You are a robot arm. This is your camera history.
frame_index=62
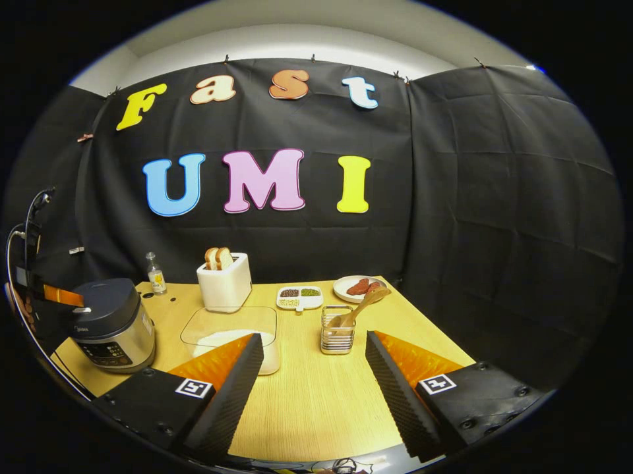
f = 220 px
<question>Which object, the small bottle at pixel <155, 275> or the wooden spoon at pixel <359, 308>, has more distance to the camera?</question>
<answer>small bottle</answer>
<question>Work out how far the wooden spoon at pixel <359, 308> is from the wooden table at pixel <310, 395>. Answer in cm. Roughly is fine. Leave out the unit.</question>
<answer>23</answer>
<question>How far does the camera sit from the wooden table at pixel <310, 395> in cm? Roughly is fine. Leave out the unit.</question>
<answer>29</answer>
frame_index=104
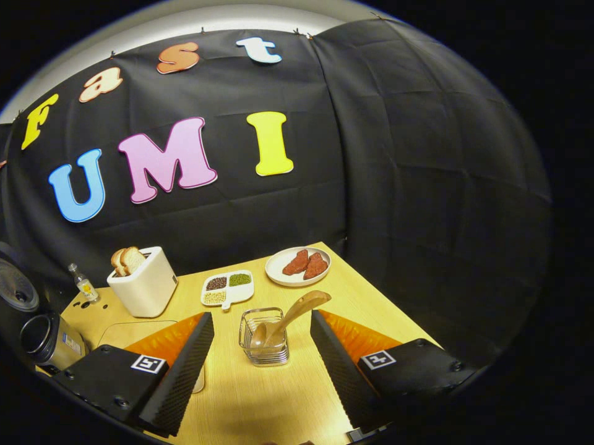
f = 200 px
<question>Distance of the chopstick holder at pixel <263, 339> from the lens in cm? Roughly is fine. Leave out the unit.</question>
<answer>27</answer>
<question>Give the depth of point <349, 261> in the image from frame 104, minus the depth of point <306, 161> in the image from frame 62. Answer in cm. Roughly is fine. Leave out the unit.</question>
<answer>18</answer>
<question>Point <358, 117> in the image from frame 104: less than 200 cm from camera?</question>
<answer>yep</answer>
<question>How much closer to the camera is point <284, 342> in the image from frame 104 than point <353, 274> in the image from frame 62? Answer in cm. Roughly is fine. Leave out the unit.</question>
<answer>79</answer>
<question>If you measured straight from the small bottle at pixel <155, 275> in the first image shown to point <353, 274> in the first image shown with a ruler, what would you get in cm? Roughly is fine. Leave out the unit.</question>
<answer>91</answer>
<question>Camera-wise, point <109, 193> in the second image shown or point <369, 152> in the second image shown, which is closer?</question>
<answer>point <109, 193> in the second image shown</answer>
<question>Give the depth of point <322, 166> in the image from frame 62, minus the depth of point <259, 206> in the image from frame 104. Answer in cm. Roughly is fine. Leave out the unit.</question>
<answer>13</answer>
